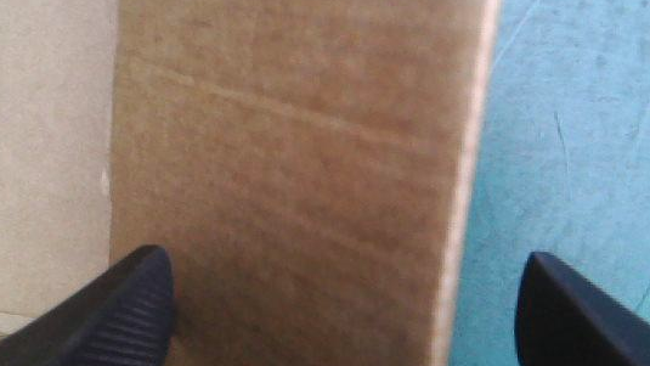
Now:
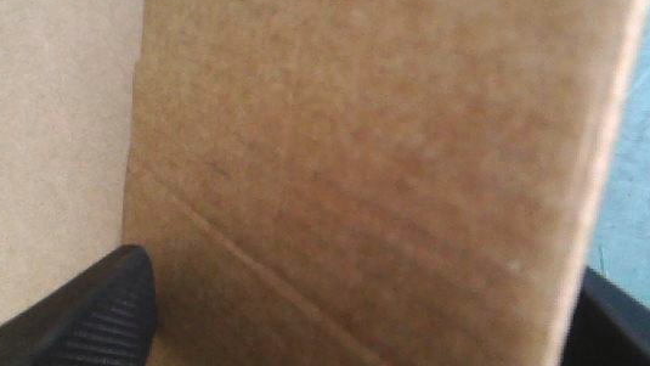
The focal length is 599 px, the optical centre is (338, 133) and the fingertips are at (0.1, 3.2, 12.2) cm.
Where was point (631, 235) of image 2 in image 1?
[583, 99]
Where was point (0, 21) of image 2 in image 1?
out of view
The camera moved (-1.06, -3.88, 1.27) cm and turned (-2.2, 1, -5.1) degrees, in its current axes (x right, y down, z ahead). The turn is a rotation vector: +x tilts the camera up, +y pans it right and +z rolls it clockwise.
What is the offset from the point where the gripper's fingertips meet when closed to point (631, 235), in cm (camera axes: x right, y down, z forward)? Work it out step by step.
Match in image 1: (583, 99)
Lens distortion: small
With the camera's turn undone = (583, 99) rotated by (2.2, -1, 5.1) degrees = (574, 98)
Parallax in y = 98 - 235 = -137 px
Pixels from centre = 98 - 133 = -35 px
Depth = (focal length * move down - pixels from centre * move ahead) / parallax = (599 * (-3.88) - (-35) * 1.27) / (-137) = (-2324.12 - (-44.45)) / (-137) = -2279.67 / (-137) = 16.6 cm
Right of the camera = (x - centre x) * depth / focal length = (631 - 338) * 16.6 / 599 = 8.1 cm
Down from the camera = (y - centre y) * depth / focal length = (235 - 133) * 16.6 / 599 = 2.8 cm
Offset = (right, down, depth) - fingertips = (8.1, 2.8, 16.6) - (0.1, 3.2, 12.2) = (8.0, -0.4, 4.4) cm
Between the fingers? no
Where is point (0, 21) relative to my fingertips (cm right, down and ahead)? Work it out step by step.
Match in image 1: out of view, so can't triangulate
Estimated depth: about 17.0 cm
Right of the camera = (x - centre x) * depth / focal length = (0 - 338) * 17.0 / 599 = -9.6 cm
Down from the camera = (y - centre y) * depth / focal length = (21 - 133) * 17.0 / 599 = -3.2 cm
Offset = (right, down, depth) - fingertips = (-9.6, -3.2, 17.0) - (0.1, 3.2, 12.2) = (-9.7, -6.4, 4.8) cm
Between the fingers? no
